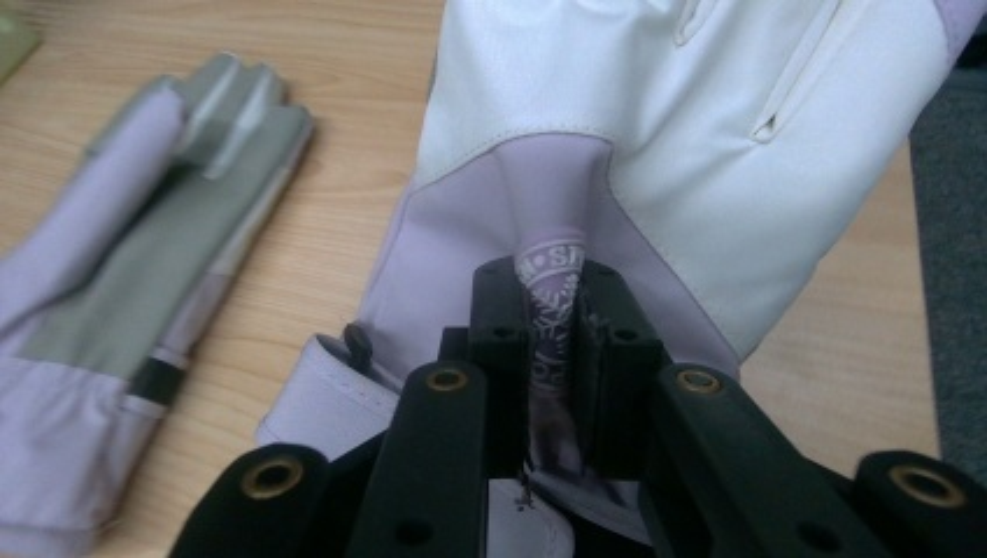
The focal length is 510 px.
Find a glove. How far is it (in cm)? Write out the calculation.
Position in the image: (662, 136)
Edges: (440, 38), (808, 275)
Apparent size = sqrt((808 - 440)^2 + (275 - 38)^2) = 438 px
Real size ≈ 10.7 cm
Distance from the camera = focal length * real size / apparent size = 510 * 10.7 / 438 = 12.5 cm
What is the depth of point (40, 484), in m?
0.175
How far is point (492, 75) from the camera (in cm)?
9.9
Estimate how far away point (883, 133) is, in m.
0.113
